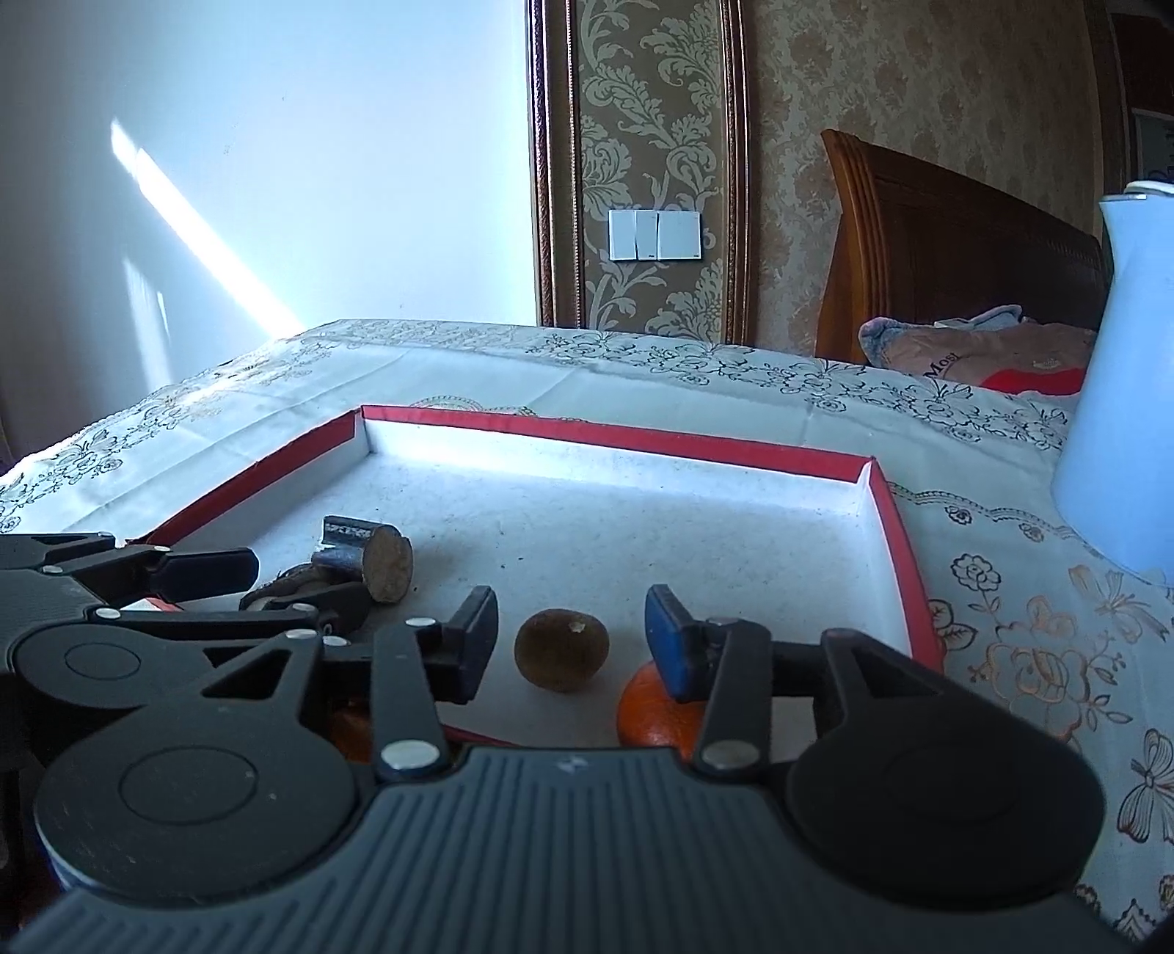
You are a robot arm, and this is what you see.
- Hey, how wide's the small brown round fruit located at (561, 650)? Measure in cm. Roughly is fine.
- approx. 3 cm
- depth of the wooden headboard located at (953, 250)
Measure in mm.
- approx. 1019 mm
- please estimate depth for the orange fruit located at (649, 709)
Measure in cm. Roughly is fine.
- approx. 13 cm
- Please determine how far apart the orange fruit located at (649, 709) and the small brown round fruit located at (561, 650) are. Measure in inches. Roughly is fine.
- approx. 2 in
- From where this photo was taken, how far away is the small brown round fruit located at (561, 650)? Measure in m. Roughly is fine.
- approx. 0.17 m
